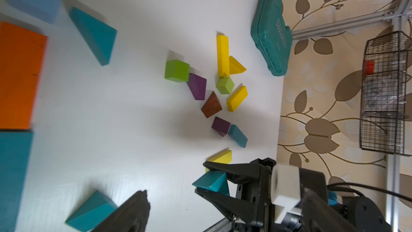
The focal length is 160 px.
Determine if the brown wedge near column 212, row 105 is positioned left of the end effector. Reply YES or NO.
Answer: YES
The long yellow bar near column 222, row 55 closer than 40 cm to the fingertips? Reply YES or NO.
Answer: YES
which direction should the robot hand go, and how much, to face the green cube near column 177, row 71 straight on
(in centimetres) No need to be exact. Tell me briefly.
Answer: Roughly 8 cm left and 2 cm up.
What's the remaining forward stroke to the green cube near column 177, row 71 in centimetres? No need to be exact. Tell me briefly.
Answer: Looks like 20 cm.
Is my end effector aligned on the purple wedge near column 197, row 87 inside 2 cm? Reply YES or NO.
Answer: NO
